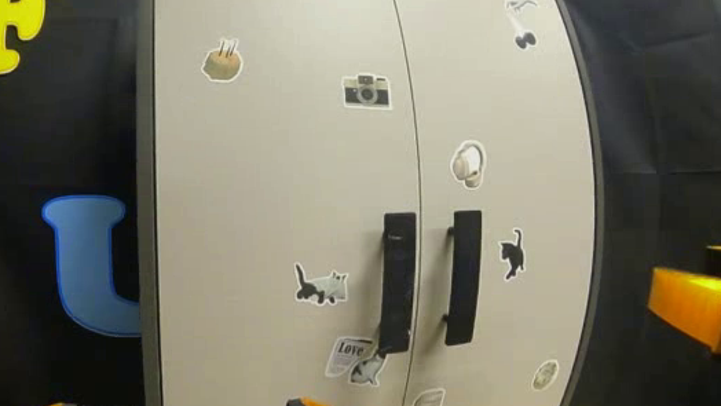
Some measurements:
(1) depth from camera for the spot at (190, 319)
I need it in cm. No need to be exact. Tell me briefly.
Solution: The distance between the lens and the spot at (190, 319) is 38cm.
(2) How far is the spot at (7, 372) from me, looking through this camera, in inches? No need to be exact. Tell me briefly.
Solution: Measured from the camera, the spot at (7, 372) is 24in away.
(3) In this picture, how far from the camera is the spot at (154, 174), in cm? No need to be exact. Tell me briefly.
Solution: In camera coordinates, the spot at (154, 174) has a depth of 37cm.
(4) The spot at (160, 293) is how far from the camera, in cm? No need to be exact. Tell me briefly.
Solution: Seen from the camera, the spot at (160, 293) lies at a depth of 37cm.
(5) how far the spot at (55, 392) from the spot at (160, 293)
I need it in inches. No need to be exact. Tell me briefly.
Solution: The real-world distance between the spot at (55, 392) and the spot at (160, 293) is approximately 24in.
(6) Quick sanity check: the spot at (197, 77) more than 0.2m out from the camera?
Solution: yep
